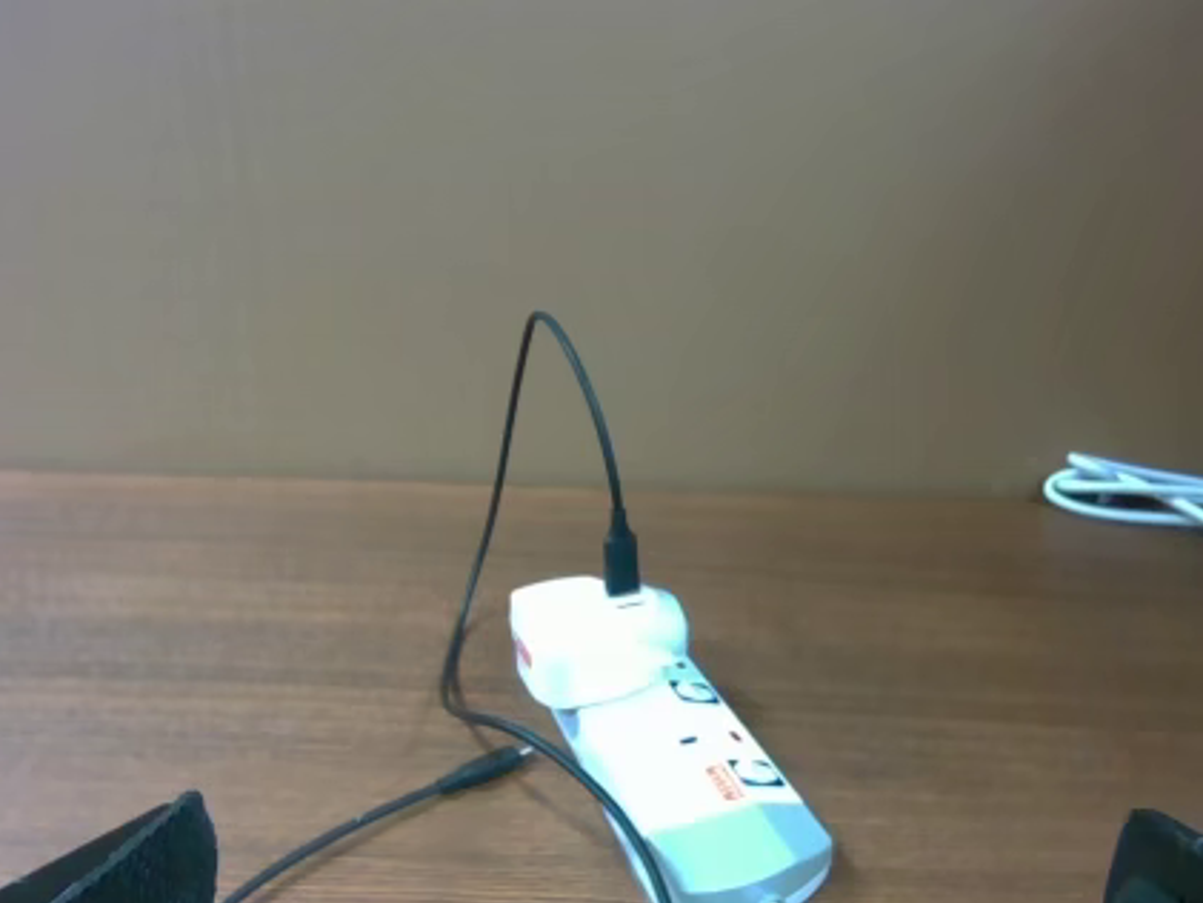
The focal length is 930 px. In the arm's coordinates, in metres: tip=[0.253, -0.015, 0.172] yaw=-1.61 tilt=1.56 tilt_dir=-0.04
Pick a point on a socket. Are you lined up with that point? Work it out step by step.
Socket: at (687, 770)
Spot straight below the gripper: below the image
Offset right in the image ≈ 0.017 m
Offset up in the image ≈ 0.201 m
Image right, in the arm's axes = (cos(yaw), sin(yaw)) = (cos(-1.61), sin(-1.61)) = (-0.039, -0.999)
Image up, in the arm's axes = (-sin(yaw), cos(yaw)) = (0.999, -0.039)
Move = offset right × image right + offset up × image up = 0.017 × (-0.039, -0.999) + 0.201 × (0.999, -0.039) = (0.200, -0.025) m
New position = tip + move = (0.253, -0.015) + (0.200, -0.025) = (0.453, -0.040) m
Length of the move = √(0.200² + (-0.025)²) = 0.202 m
Lined up (within 0.02 m)? 0.202 ≥ 0.02, so no
